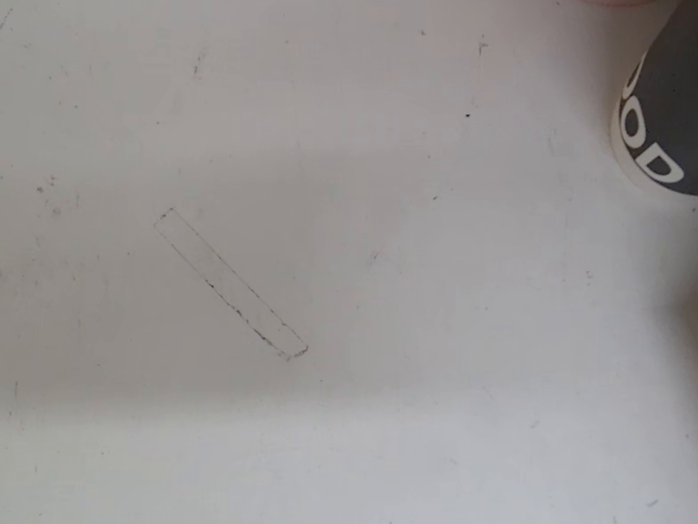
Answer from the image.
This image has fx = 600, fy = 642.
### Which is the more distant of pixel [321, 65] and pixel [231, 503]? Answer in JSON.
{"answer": "pixel [321, 65]"}

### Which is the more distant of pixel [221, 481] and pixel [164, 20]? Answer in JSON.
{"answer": "pixel [164, 20]"}

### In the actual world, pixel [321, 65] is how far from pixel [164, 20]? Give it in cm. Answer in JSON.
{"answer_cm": 8.0}

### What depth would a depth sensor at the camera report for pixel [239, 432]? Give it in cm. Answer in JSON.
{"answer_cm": 25.5}

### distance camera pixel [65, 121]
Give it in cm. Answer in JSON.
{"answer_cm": 28.6}

